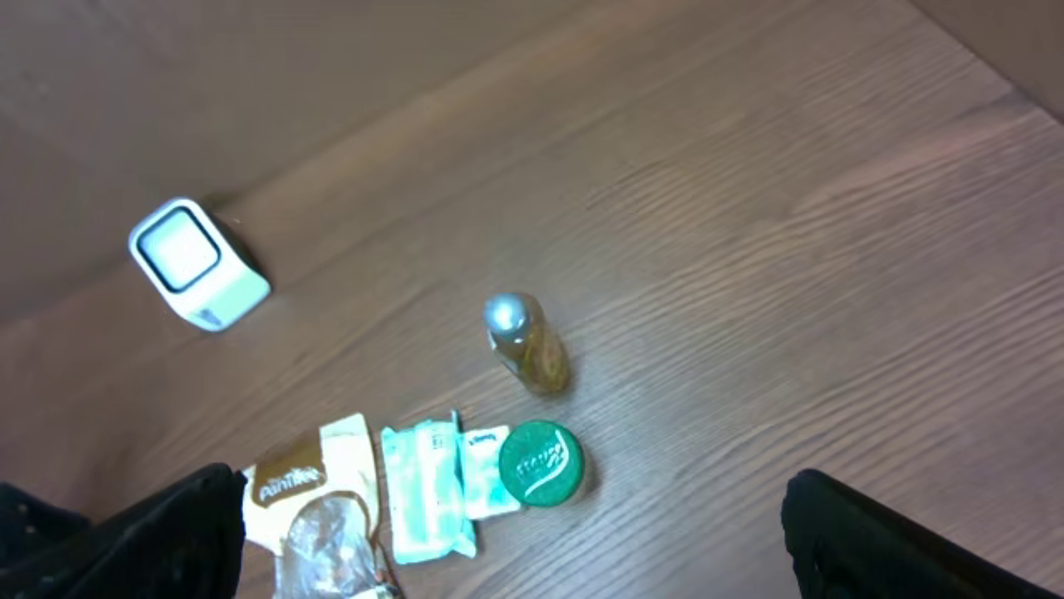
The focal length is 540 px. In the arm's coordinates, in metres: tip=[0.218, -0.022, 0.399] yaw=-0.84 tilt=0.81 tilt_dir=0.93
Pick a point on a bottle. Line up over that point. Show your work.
Bottle: at (526, 343)
Spot straight below the gripper: (625, 502)
Error right in the picture ≈ -0.062 m
Error up in the picture ≈ 0.109 m
Picture right, in the arm's axes = (cos(yaw), sin(yaw)) = (cos(-0.84), sin(-0.84)) = (0.667, -0.745)
Picture up, in the arm's axes = (-sin(yaw), cos(yaw)) = (0.745, 0.667)
Move = error right * picture right + error up * picture up = -0.062 * (0.667, -0.745) + 0.109 * (0.745, 0.667) = (0.040, 0.119) m
New position = tip + move = (0.218, -0.022) + (0.040, 0.119) = (0.258, 0.097) m
Length of the move = sqrt(0.040^2 + 0.119^2) = 0.126 m
Lined up before the move (within 0.02 m)? 0.126 >= 0.02, so no
